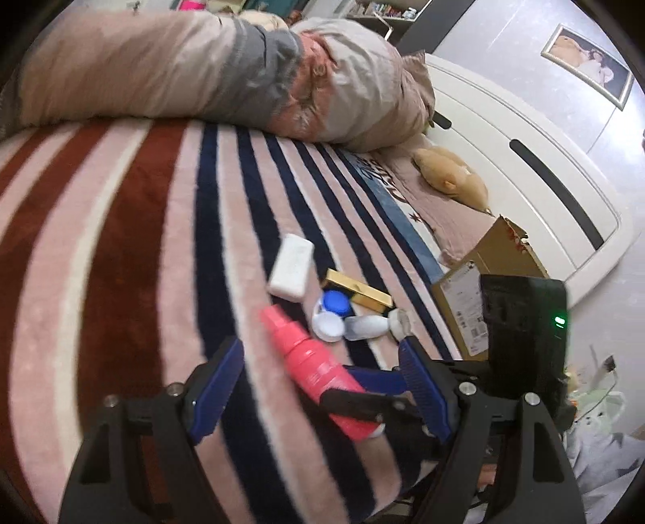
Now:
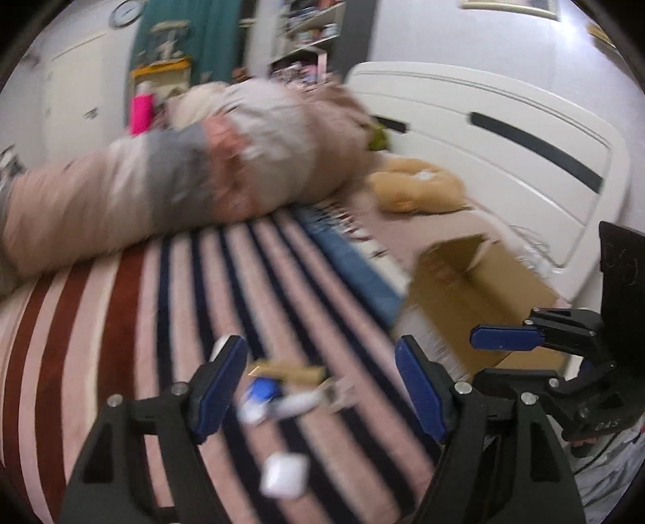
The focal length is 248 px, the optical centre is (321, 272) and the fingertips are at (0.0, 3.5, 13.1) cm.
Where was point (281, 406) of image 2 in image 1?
[356, 324]
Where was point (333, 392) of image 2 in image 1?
[403, 321]
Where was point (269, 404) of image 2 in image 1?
[348, 320]
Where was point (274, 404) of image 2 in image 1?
[349, 320]
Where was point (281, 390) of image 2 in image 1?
[352, 307]
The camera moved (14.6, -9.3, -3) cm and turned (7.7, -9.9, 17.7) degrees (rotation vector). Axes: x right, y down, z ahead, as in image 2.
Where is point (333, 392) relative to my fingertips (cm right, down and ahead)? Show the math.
Same point in image 1: (403, 321)
Lens distortion: small
With the camera's turn undone = (403, 321) rotated by (-7.7, 9.9, -17.7) degrees = (475, 324)
Disparity in x = 475 - 333 = 142 px
Pixels from centre = 475 - 321 = 154 px
Depth = (focal length * move right - pixels from centre * move ahead) / disparity = (248 * 14.6 - 154 * (-3)) / 142 = (3620.8 - (-462)) / 142 = 4082.8 / 142 = 28.8 cm
Right of the camera: about 1.5 cm
Down from the camera: about 15.2 cm
Offset = (right, down, depth) - fingertips = (1.5, 15.2, 28.8) - (0.0, 3.5, 13.1) = (1.5, 11.7, 15.7) cm
Is that point where the fingertips would close? no
